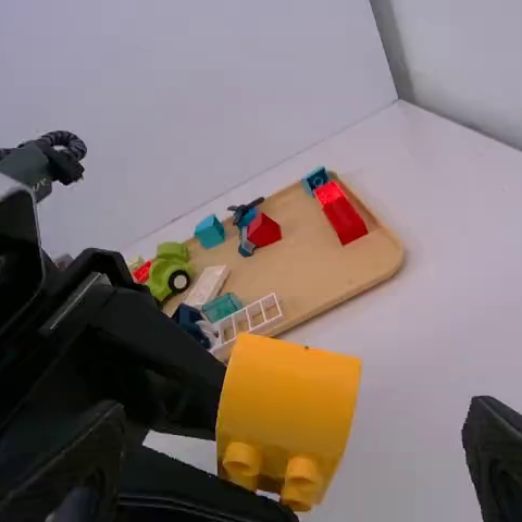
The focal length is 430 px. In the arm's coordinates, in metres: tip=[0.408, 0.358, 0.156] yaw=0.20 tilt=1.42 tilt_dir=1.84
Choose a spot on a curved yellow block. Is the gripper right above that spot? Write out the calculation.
Curved yellow block: pixel (290, 397)
Spot straight below the gripper: (308, 436)
Offset right in the picture: about -0.001 m
Offset up in the picture: about 0.006 m
Picture right, in the arm's axes = (cos(yaw), sin(yaw)) = (cos(0.20), sin(0.20)) = (0.980, 0.199)
Picture up, in the arm's axes = (-sin(yaw), cos(yaw)) = (-0.199, 0.980)
Move = offset right * picture right + offset up * picture up = -0.001 * (0.980, 0.199) + 0.006 * (-0.199, 0.980) = (-0.002, 0.006) m
Target = tip + move = (0.408, 0.358) + (-0.002, 0.006) = (0.406, 0.364) m
Distance to move = sqrt((-0.002)^2 + 0.006^2) = 0.006 m
Lined up (within 0.02 m)? 0.006 < 0.02, so yes
